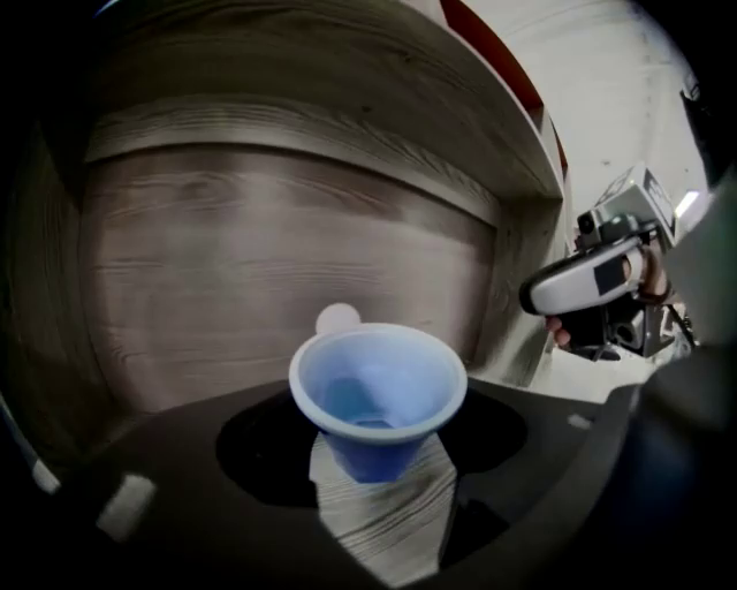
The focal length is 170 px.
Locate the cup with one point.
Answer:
[377,394]

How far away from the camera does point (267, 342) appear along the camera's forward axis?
14.8cm

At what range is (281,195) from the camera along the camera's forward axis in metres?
0.13

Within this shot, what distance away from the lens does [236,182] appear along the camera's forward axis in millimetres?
108

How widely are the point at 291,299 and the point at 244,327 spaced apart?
2.02 inches

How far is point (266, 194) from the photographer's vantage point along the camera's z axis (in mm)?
123

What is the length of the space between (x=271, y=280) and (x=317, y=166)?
0.368ft

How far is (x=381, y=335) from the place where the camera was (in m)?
0.09

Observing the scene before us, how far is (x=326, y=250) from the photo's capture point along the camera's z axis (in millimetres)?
158

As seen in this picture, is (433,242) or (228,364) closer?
(228,364)

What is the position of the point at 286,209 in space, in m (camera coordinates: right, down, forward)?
(-0.073, -0.074, 0.133)

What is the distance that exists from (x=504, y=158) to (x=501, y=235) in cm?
16.9

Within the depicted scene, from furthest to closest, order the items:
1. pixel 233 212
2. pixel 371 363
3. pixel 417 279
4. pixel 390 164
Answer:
pixel 417 279 > pixel 390 164 > pixel 233 212 > pixel 371 363

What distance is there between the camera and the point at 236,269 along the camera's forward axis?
0.410 feet

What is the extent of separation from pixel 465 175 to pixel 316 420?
303mm

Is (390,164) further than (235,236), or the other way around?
(390,164)

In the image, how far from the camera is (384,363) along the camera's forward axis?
8.9 centimetres

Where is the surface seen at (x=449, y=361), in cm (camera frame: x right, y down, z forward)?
(3.4, 2.8, 6.7)
